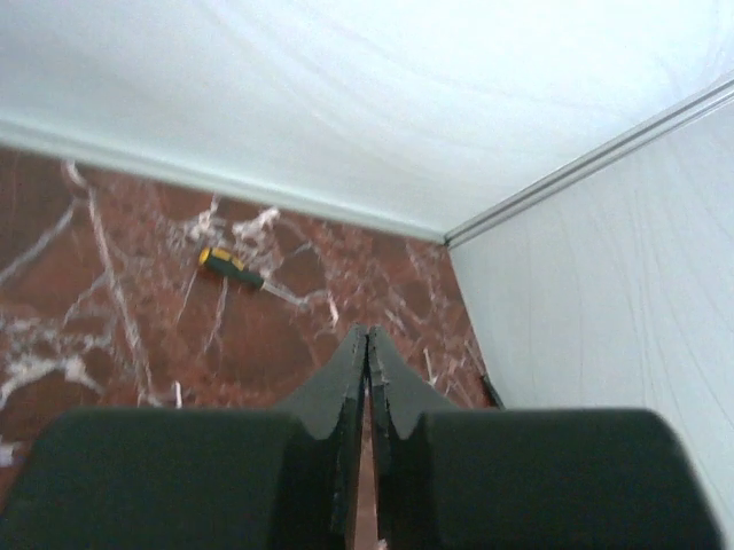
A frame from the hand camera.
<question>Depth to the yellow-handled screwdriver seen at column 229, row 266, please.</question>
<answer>Approx. 51.9 centimetres.</answer>
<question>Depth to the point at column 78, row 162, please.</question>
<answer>Approx. 46.1 centimetres.</answer>
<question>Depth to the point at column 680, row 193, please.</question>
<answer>Approx. 72.3 centimetres.</answer>
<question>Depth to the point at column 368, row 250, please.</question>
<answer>Approx. 75.4 centimetres.</answer>
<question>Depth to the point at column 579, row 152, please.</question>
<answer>Approx. 79.1 centimetres.</answer>
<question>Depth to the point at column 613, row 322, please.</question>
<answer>Approx. 78.0 centimetres.</answer>
